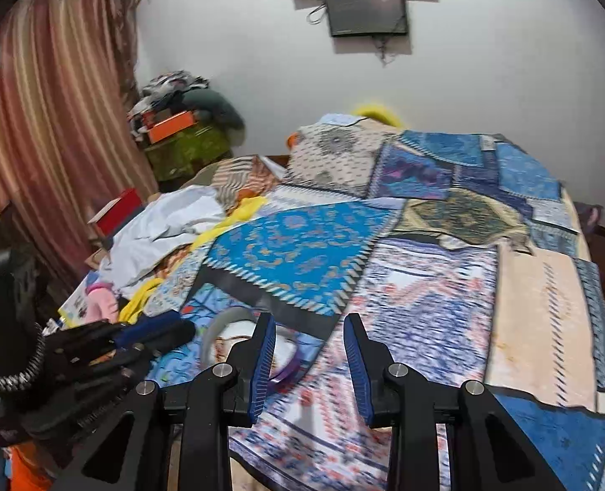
**Question:** Estimate the camera's range to the spot at pixel (x=115, y=172).
A) 140.3 cm
B) 77.3 cm
**Answer:** A

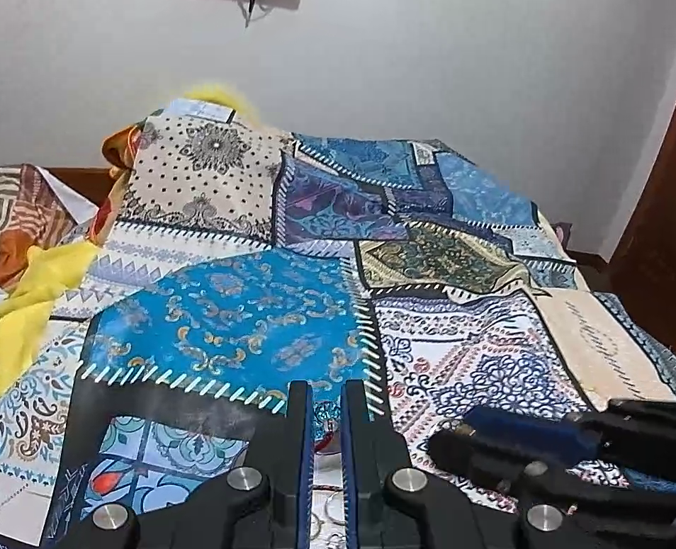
**Question:** Estimate the camera's range to the spot at pixel (x=321, y=359).
A) 33.7 cm
B) 52.4 cm
C) 21.7 cm
D) 13.9 cm
**Answer:** A

